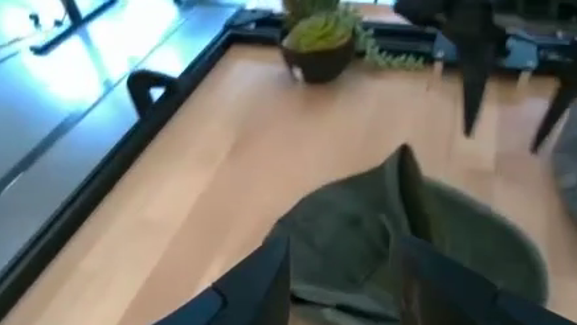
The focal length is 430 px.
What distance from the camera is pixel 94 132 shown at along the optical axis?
2.15 meters

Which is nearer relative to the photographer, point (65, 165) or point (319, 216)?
point (319, 216)

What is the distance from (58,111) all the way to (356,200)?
2336mm

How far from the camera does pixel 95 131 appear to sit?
7.049 feet

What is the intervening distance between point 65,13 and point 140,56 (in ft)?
2.97

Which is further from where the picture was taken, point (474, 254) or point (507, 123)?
point (507, 123)

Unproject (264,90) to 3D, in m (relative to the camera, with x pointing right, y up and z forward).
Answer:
(-0.033, 0.097, 0.588)

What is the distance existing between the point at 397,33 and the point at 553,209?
1.148ft

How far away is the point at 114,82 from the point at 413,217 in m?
2.43

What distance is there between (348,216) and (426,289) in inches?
12.12

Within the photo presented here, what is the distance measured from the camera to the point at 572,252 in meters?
0.36

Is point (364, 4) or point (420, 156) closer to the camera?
point (420, 156)

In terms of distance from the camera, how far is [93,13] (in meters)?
3.17

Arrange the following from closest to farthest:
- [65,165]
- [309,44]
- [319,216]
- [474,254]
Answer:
1. [474,254]
2. [319,216]
3. [309,44]
4. [65,165]

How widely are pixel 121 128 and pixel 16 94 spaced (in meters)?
0.83

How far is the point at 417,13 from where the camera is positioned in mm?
309

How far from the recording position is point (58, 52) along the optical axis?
2826 mm

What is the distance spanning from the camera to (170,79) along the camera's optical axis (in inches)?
22.45

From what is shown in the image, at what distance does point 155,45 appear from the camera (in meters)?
2.78

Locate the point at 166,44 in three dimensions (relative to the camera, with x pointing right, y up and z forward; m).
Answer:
(-0.776, 0.751, 2.773)

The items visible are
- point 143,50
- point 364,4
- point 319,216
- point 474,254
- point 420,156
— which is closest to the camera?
point 474,254

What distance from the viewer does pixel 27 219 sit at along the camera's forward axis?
5.713ft

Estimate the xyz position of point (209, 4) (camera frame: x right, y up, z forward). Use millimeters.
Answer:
(-569, 1147, 3175)
